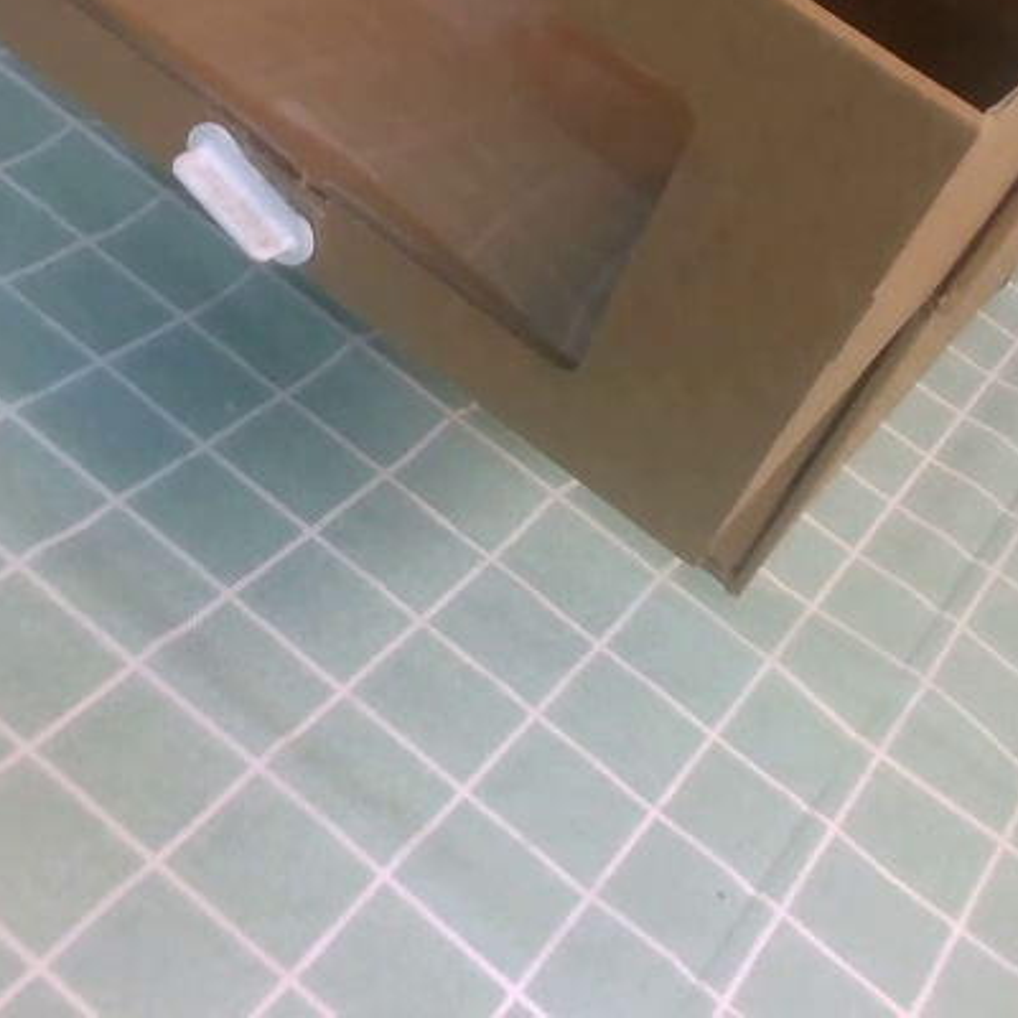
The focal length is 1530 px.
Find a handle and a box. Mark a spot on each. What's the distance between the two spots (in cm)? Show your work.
Handle: at (243, 199), depth ≈ 34.9 cm
Box: at (792, 151), depth ≈ 28.0 cm
Offset in the image plane ≈ 11.5 cm
Depth offset = 34.9 - 28.0 = 6.9 cm
Distance = sqrt(offset in the image plane^2 + depth offset^2) = sqrt(11.5^2 + 6.9^2) = 13.4 cm
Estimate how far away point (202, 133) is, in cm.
35.4
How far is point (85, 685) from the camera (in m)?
0.437
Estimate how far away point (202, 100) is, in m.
0.357
